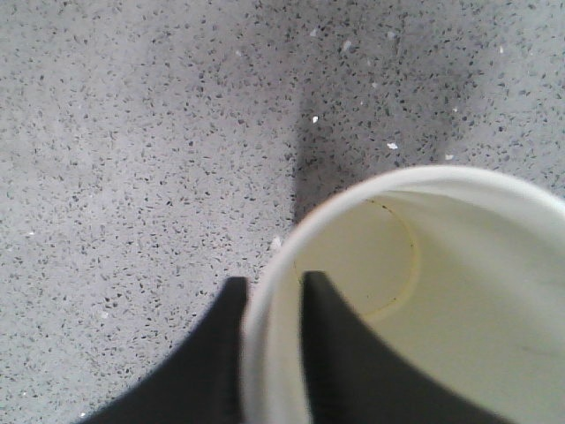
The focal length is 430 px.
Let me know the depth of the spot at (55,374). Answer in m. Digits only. 0.239
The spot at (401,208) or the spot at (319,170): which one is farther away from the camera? spot at (319,170)
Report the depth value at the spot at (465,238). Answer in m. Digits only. 0.155
